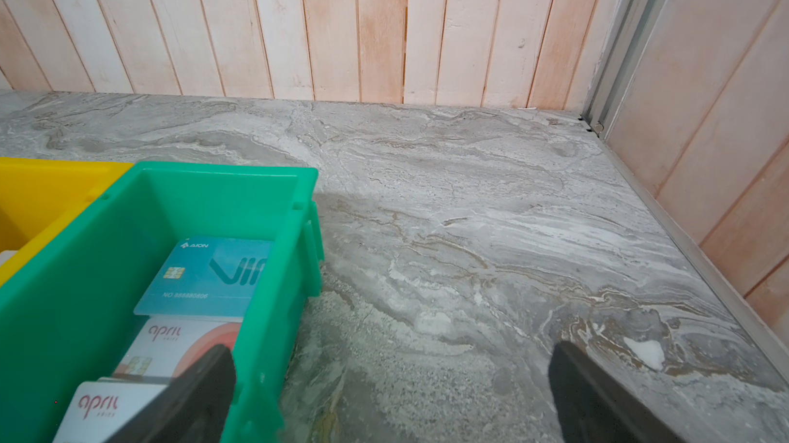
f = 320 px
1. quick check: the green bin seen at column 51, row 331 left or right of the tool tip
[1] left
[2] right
1
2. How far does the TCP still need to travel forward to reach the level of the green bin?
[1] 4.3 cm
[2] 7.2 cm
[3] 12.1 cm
1
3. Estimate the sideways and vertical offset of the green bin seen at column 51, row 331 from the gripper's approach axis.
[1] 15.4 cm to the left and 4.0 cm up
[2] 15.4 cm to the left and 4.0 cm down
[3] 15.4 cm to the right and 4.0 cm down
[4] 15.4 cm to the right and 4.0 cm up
2
